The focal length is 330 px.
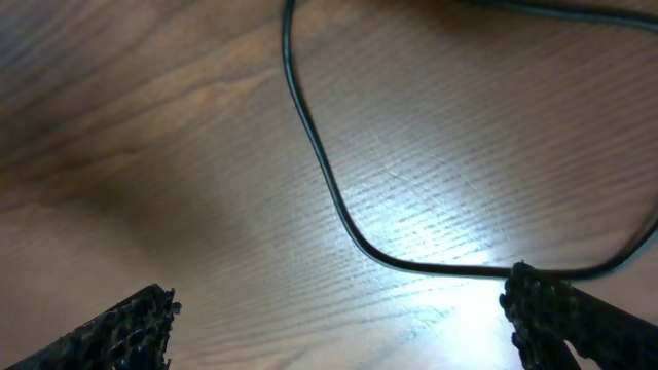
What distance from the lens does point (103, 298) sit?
0.875ft

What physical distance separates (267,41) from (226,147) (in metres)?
0.07

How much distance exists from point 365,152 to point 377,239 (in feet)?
0.18

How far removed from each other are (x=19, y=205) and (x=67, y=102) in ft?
0.33

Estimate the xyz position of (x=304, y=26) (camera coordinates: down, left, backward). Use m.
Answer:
(-0.080, 0.011, -0.170)

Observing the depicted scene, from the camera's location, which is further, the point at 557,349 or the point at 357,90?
the point at 357,90

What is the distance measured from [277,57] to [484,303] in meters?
0.20

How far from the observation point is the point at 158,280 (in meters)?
0.25

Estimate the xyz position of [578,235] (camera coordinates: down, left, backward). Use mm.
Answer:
(30, -142, -185)

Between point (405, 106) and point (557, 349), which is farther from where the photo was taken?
point (405, 106)

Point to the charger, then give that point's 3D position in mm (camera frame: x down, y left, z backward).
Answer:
[331, 183], at (0, -3, -198)

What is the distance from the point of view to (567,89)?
0.16 metres

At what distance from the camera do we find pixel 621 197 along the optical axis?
174 millimetres

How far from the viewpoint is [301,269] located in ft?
0.74

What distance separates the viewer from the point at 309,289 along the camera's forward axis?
23.0cm

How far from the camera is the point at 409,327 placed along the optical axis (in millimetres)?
227

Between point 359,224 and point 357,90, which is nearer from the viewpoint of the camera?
point 357,90

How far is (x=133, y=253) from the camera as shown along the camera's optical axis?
244mm
